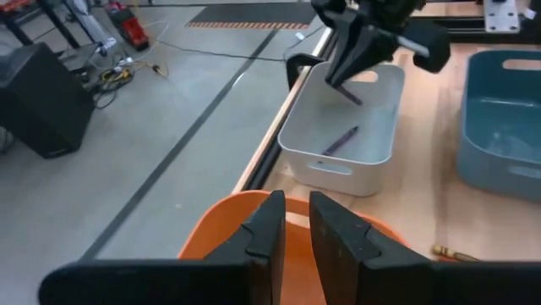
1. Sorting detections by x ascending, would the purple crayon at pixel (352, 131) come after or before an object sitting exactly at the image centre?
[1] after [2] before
1
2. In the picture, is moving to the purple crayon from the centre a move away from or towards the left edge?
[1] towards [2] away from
2
